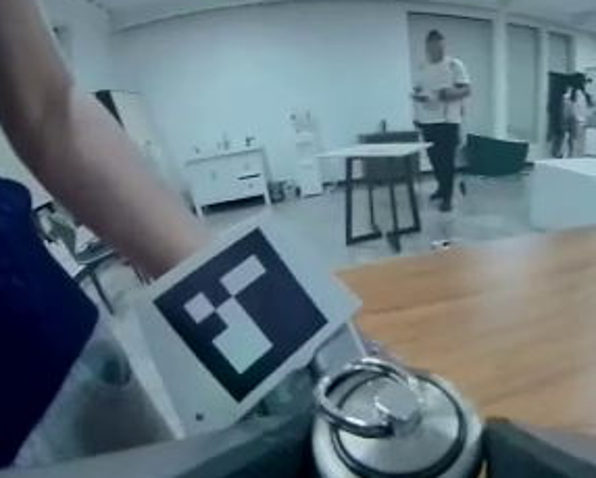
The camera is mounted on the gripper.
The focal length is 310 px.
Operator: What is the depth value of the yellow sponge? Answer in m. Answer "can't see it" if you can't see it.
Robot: can't see it
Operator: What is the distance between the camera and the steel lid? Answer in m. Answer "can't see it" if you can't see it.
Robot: 0.08 m.
